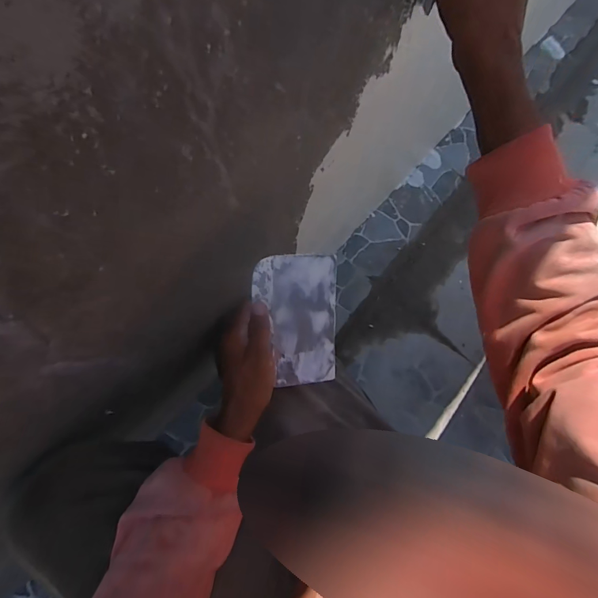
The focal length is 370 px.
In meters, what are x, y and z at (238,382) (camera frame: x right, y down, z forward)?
(-0.059, 0.082, 0.360)

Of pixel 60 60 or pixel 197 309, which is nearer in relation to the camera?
pixel 60 60

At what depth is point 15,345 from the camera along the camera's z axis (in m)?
0.25

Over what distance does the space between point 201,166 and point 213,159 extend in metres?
0.01

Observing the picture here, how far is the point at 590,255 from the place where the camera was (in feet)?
0.90

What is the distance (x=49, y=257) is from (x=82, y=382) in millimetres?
180

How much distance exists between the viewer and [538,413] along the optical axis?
0.27 metres

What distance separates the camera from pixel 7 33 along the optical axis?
14.1 cm

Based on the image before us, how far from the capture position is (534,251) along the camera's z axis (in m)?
0.29

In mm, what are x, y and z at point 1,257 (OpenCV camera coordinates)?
(-161, -22, 200)

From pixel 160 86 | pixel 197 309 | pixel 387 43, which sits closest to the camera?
pixel 160 86

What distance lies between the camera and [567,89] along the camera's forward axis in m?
1.01

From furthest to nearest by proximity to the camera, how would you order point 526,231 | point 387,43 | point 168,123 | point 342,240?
point 342,240
point 387,43
point 526,231
point 168,123

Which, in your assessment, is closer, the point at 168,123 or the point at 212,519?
the point at 168,123

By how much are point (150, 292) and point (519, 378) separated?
33.6 cm

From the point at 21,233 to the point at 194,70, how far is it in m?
0.14

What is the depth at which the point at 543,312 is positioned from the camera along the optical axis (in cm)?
28.7

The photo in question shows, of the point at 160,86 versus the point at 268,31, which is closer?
the point at 160,86

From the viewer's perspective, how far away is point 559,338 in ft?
0.92

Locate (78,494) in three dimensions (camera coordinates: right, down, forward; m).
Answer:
(-0.219, 0.193, 0.365)

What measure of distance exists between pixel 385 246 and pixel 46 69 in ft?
2.61

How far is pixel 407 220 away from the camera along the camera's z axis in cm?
90.6

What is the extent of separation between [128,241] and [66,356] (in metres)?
0.12
